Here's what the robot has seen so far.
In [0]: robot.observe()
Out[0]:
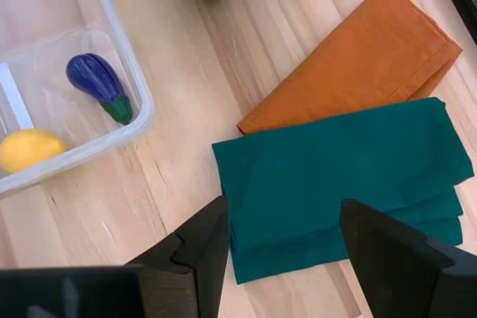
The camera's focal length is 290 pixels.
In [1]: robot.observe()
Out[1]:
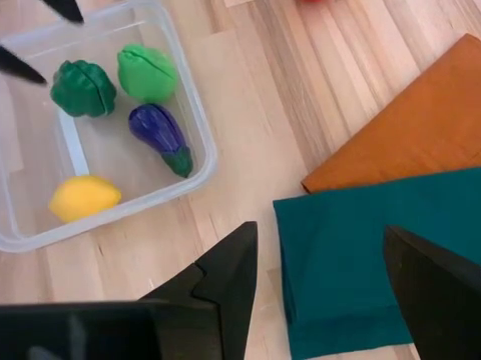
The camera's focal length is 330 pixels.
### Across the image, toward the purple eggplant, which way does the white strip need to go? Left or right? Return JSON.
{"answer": "right"}

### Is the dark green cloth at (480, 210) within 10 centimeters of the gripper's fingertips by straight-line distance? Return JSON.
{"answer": false}

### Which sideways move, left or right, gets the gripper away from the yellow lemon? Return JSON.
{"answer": "right"}

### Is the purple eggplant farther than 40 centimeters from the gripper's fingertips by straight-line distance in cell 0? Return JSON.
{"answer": false}

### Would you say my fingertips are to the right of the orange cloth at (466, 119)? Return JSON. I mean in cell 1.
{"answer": false}

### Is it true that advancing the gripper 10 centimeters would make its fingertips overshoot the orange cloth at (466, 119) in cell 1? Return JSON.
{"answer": false}

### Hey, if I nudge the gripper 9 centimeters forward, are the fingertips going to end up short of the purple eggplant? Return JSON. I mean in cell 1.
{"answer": true}

